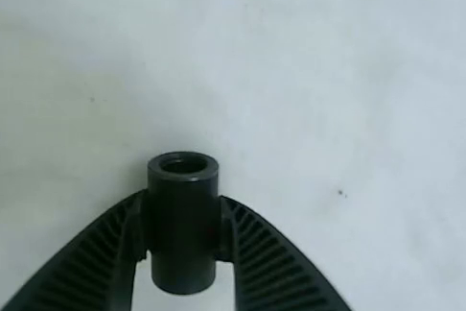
the black sleeve size along longest axis ... 0.041 m.
breadth of the black sleeve ... 0.025 m.
